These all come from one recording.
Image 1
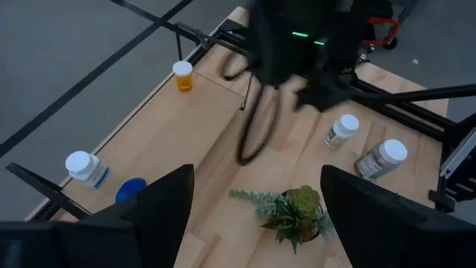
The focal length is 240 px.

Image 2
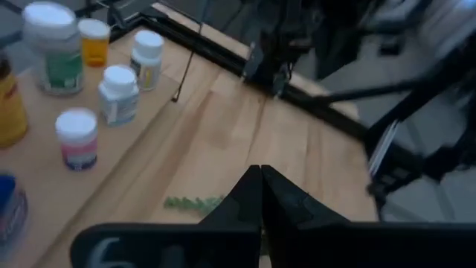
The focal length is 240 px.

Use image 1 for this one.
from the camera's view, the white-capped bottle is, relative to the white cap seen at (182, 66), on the left.
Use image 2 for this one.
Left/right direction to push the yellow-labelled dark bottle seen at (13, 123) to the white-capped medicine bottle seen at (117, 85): right.
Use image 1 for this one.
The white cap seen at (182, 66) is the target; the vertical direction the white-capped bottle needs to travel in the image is up.
